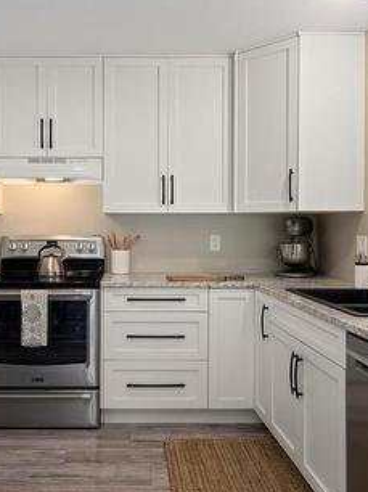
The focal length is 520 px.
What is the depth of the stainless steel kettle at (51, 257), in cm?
344.9
